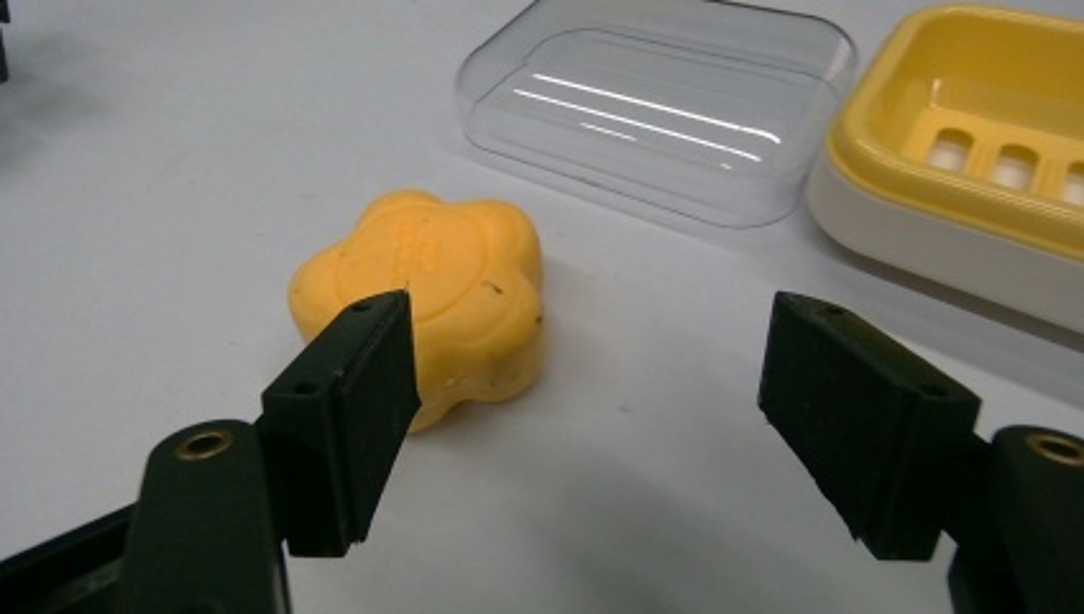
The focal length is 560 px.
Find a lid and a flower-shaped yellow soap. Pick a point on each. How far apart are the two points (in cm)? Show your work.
Lid: at (653, 98), depth ≈ 21.8 cm
Flower-shaped yellow soap: at (456, 251), depth ≈ 13.0 cm
Gap in the image plane ≈ 9.4 cm
Depth gap = 21.8 - 13.0 = 8.8 cm
Total distance = sqrt(gap in the image plane^2 + depth gap^2) = sqrt(9.4^2 + 8.8^2) = 12.9 cm
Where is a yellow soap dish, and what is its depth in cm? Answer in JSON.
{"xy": [947, 188], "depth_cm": 12.7}
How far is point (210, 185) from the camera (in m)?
0.21
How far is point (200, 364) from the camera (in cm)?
16.1
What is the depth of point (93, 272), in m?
0.19
